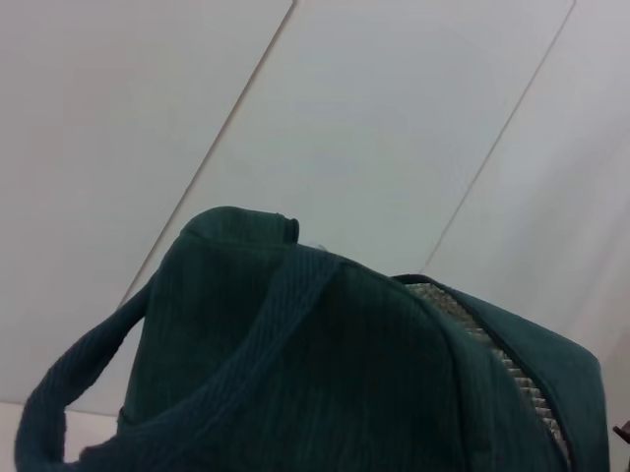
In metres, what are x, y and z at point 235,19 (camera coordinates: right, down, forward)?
(-0.051, -0.155, 0.424)

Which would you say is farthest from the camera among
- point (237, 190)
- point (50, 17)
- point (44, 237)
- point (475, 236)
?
point (475, 236)

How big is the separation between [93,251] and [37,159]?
0.251 ft

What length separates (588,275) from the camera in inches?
42.84

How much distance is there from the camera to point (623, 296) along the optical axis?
1.278 meters

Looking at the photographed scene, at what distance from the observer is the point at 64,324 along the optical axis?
42.9cm

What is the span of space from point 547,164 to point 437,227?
0.758 feet

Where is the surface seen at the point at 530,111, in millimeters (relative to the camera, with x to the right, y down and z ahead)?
(270, -156, 739)

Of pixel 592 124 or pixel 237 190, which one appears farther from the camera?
pixel 592 124

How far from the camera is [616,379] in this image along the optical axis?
1.437 meters

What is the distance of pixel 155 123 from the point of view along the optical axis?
413mm

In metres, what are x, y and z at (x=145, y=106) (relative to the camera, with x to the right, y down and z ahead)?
(-0.109, -0.089, 0.404)

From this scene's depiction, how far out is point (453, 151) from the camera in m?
0.661

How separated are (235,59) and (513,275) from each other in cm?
60.0

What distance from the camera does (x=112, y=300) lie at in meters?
0.446

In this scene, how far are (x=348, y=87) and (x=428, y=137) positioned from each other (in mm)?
138

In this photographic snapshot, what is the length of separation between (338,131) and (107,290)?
23.6 centimetres

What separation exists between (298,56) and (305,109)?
0.044 meters

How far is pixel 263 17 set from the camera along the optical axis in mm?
438

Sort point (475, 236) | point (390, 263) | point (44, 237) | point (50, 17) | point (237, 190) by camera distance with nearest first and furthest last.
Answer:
point (50, 17) → point (44, 237) → point (237, 190) → point (390, 263) → point (475, 236)

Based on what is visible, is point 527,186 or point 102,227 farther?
point 527,186

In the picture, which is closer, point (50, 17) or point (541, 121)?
point (50, 17)

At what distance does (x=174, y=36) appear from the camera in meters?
0.399
